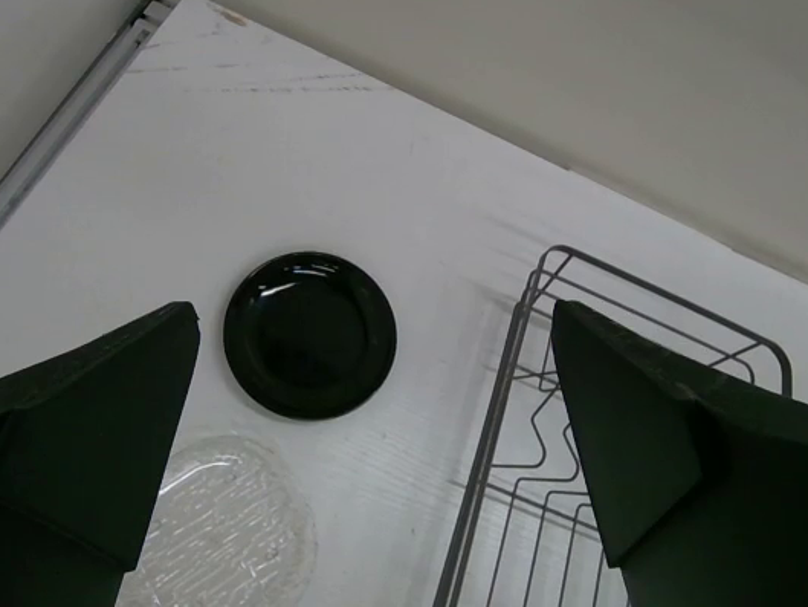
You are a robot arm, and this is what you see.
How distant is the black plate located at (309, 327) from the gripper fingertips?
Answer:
387 mm
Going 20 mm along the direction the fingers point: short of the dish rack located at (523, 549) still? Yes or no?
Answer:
Yes
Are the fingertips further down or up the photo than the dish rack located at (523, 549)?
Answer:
Up
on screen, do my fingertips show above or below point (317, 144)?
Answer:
Below
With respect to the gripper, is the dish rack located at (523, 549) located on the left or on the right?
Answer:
Right
